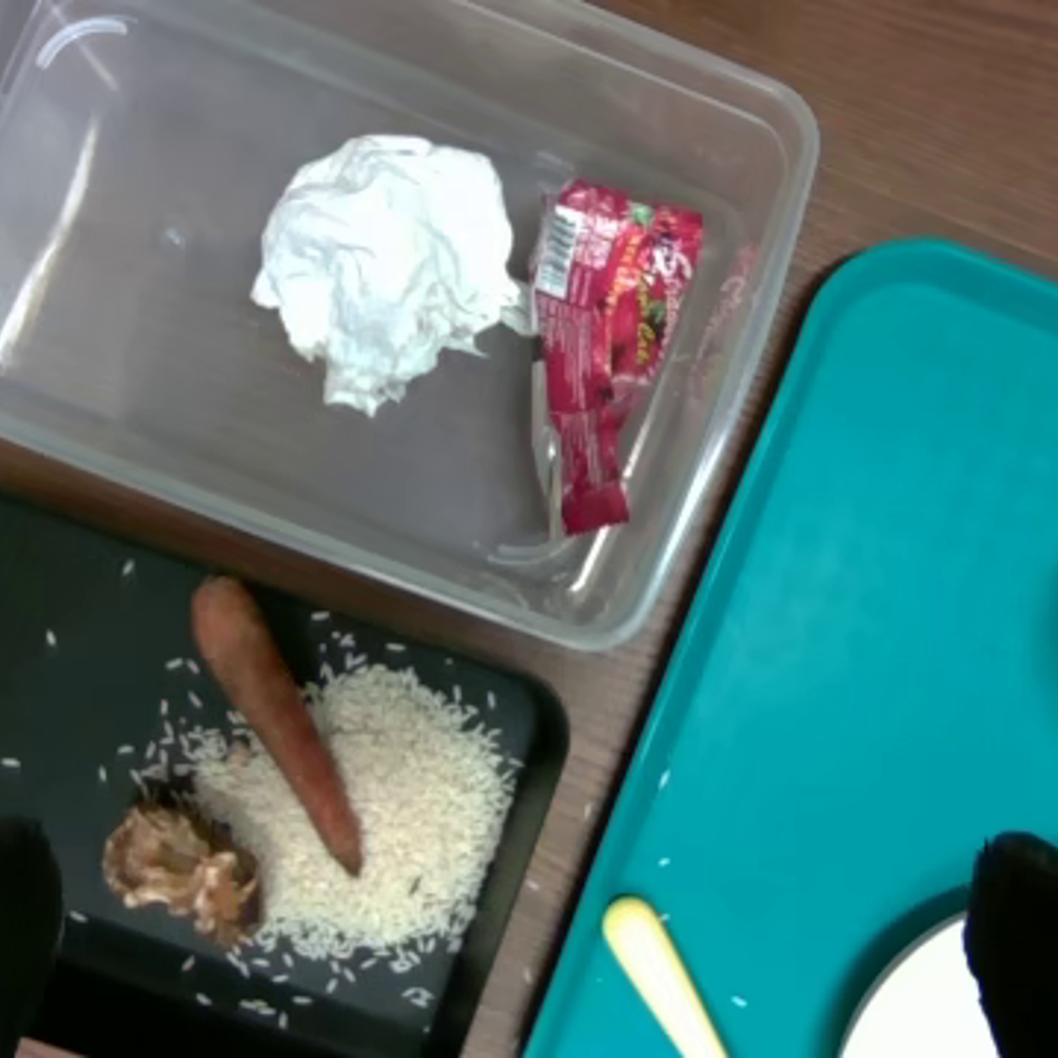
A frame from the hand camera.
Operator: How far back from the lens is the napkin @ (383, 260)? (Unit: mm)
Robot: 331
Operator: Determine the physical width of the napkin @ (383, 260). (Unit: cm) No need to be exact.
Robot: 10
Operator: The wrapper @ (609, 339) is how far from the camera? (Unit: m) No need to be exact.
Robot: 0.38
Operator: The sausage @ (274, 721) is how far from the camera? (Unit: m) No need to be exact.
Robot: 0.36
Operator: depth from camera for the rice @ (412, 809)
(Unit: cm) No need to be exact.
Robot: 38
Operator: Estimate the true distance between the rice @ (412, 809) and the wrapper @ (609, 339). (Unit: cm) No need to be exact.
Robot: 20
